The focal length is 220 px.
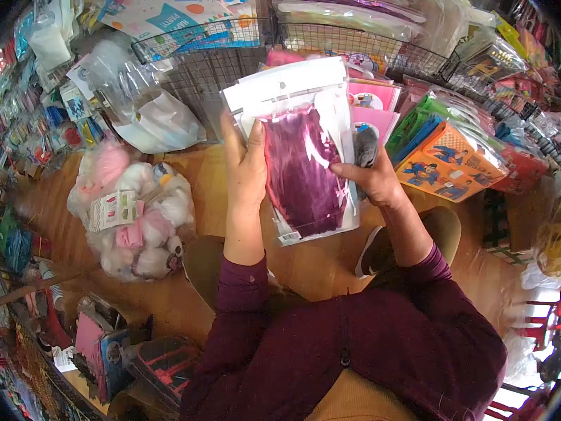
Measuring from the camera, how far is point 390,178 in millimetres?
262

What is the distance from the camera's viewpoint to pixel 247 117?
0.798 ft

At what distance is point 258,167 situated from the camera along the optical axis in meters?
0.26

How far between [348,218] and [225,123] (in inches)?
9.28

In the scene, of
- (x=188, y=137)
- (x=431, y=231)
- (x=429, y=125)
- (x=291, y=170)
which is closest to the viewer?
(x=291, y=170)

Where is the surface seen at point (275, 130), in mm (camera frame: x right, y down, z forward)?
(-6, -98, 249)

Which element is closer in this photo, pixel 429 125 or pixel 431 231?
pixel 429 125

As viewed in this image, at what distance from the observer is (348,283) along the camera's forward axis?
0.77 meters

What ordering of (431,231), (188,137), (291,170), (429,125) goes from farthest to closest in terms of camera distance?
(188,137) > (431,231) > (429,125) > (291,170)

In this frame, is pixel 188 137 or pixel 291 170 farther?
pixel 188 137

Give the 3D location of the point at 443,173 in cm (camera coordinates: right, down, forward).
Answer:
(47.7, -10.9, 49.1)

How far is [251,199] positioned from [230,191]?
2.9 cm

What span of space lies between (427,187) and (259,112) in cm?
58.4

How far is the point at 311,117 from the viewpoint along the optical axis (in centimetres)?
24.4

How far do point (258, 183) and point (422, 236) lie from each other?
0.27 m

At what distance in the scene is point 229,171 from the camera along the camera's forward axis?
0.26 metres

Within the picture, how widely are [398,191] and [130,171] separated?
0.94 meters

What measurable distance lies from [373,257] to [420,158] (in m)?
0.36

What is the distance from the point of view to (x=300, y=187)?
11.46 inches

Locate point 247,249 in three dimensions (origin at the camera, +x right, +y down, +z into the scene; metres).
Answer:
(-0.048, 0.056, 0.303)

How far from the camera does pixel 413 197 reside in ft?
2.86

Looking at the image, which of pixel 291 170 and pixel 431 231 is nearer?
pixel 291 170

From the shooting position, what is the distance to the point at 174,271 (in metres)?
0.74
